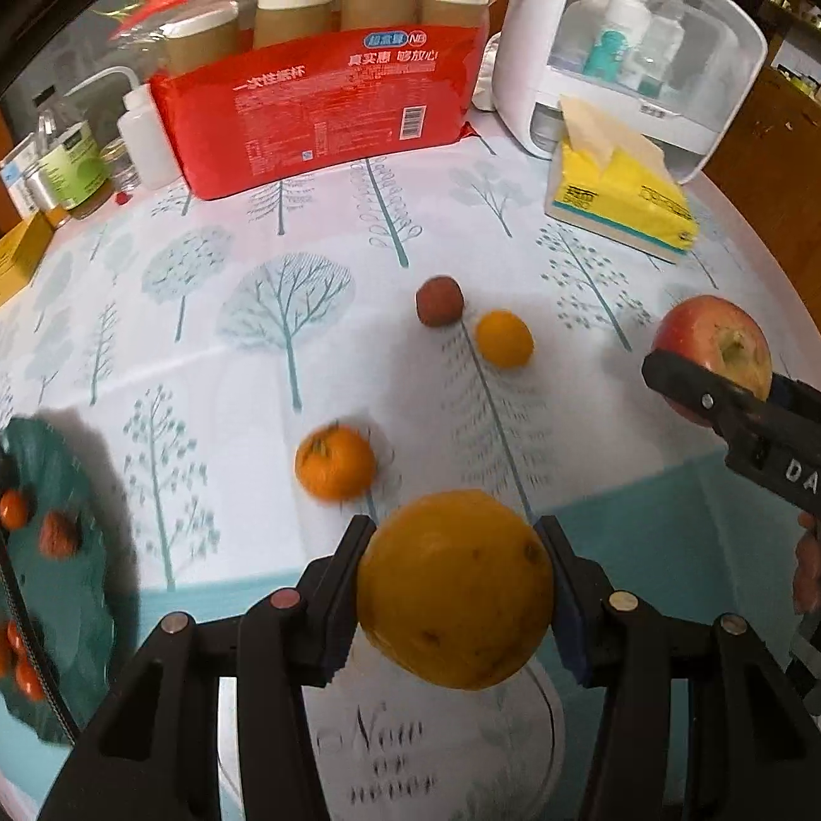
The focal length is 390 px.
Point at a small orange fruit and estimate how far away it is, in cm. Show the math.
Position in the image: (336, 466)
Edges: (298, 480), (371, 449)
Size in pixels = sqrt((371 - 298)^2 + (480 - 449)^2) = 79 px
Physical size: about 3.8 cm
Distance = focal length * physical size / size in pixels = 390 * 3.8 / 79 = 18.8 cm
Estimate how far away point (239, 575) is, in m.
0.17
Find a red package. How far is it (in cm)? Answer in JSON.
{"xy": [305, 112], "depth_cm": 21.9}
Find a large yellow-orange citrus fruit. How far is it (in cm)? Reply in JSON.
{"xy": [456, 574], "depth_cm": 7.9}
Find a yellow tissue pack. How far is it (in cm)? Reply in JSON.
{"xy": [610, 184], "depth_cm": 25.0}
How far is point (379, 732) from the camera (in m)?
0.15
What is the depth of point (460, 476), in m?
0.21
